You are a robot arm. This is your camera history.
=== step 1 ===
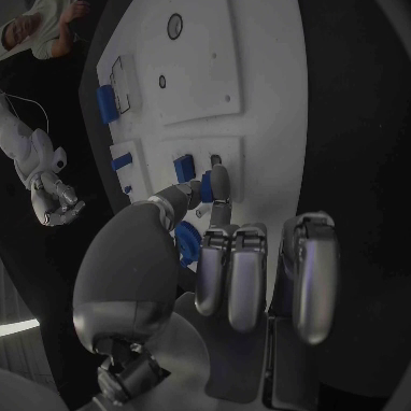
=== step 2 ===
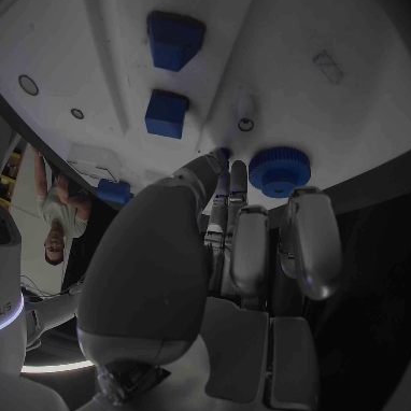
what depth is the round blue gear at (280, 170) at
11.9 centimetres.
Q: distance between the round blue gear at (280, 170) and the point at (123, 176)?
22.4 centimetres.
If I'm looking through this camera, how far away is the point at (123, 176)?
21.7 centimetres.
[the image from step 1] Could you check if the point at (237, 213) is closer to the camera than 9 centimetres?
No.
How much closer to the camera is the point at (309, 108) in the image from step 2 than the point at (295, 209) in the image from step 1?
4.1 centimetres.
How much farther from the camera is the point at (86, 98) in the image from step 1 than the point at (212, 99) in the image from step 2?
28.4 centimetres.
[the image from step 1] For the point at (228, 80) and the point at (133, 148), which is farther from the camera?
The point at (133, 148).
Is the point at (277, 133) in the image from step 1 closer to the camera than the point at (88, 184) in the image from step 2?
Yes.
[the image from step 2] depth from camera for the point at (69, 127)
10.7 centimetres.
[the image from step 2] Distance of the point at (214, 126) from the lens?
10.8 centimetres.
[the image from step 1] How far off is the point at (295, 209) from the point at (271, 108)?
6.9 centimetres.
